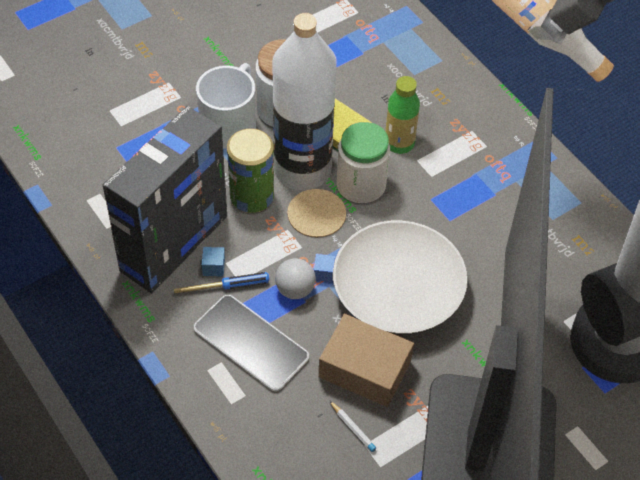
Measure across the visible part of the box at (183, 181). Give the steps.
Actual size: about 21.1 cm
Edge pixels: (115, 250), (222, 143)
Apparent size = sqrt((222 - 115)^2 + (250 - 143)^2) = 151 px
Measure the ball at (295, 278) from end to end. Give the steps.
Actual size: about 5.4 cm
Edge pixels: (295, 259), (295, 298)
Apparent size = 298 - 259 = 39 px
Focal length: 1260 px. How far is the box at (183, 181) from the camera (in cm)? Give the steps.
Distance = focal length * actual size / apparent size = 1260 * 21.1 / 151 = 176.1 cm
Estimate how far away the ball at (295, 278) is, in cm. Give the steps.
Distance = focal length * actual size / apparent size = 1260 * 5.4 / 39 = 174.5 cm
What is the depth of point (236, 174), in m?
1.792
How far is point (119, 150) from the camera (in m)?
1.924
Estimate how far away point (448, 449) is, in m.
1.640
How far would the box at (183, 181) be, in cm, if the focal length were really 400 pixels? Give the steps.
Distance = focal length * actual size / apparent size = 400 * 21.1 / 151 = 55.9 cm
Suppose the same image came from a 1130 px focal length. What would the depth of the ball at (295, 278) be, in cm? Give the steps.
Distance = focal length * actual size / apparent size = 1130 * 5.4 / 39 = 156.5 cm
